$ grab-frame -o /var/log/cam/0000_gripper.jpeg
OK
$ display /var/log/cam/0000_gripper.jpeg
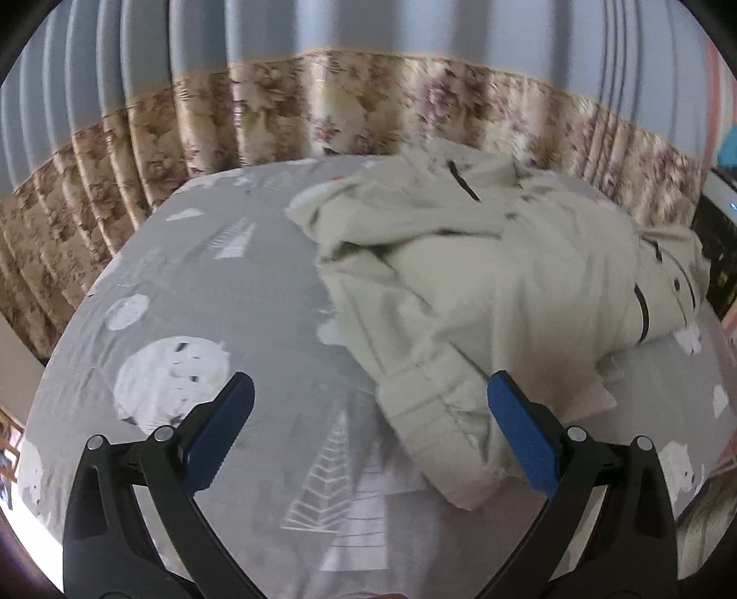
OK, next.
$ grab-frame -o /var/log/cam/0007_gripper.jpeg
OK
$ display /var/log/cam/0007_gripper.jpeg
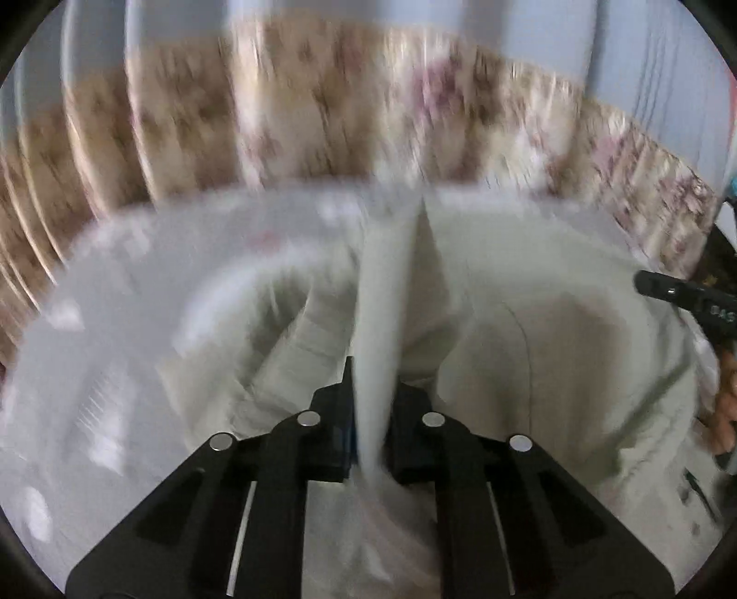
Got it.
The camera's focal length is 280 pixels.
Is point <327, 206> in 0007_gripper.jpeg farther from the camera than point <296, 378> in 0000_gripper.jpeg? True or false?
true
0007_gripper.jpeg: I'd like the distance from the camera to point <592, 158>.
0.437 m
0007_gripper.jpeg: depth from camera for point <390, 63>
0.335 m
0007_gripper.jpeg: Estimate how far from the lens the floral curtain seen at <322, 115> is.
0.353 m
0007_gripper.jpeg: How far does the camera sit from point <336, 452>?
0.068 m
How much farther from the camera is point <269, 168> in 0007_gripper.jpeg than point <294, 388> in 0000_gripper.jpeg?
0.166 m
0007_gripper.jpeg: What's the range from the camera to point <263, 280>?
0.221 m
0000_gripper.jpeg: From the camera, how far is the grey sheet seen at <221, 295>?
0.247 m
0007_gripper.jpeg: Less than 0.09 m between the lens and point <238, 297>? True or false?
false
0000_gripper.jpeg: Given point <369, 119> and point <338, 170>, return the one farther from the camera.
point <369, 119>
